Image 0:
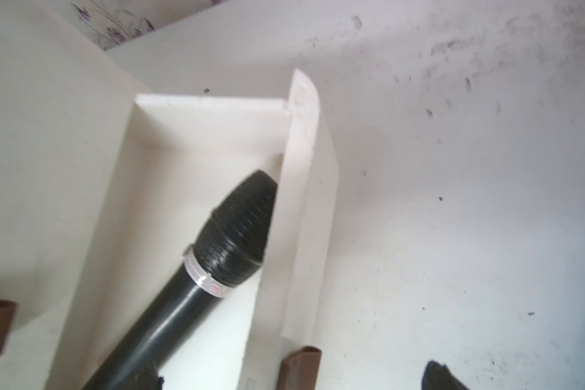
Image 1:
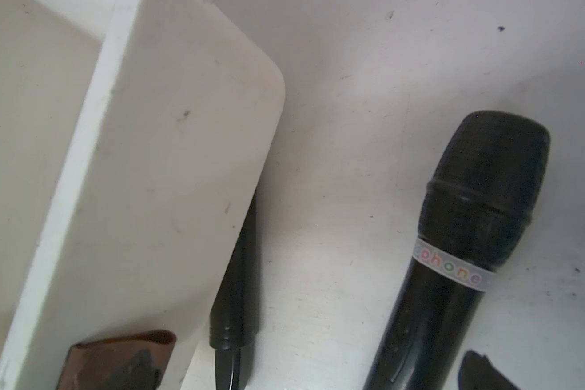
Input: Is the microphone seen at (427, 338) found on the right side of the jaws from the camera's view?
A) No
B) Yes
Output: B
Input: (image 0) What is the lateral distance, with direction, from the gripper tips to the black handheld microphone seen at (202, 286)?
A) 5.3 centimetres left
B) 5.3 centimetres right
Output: A
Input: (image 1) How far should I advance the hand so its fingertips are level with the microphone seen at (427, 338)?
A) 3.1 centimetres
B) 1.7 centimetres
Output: A
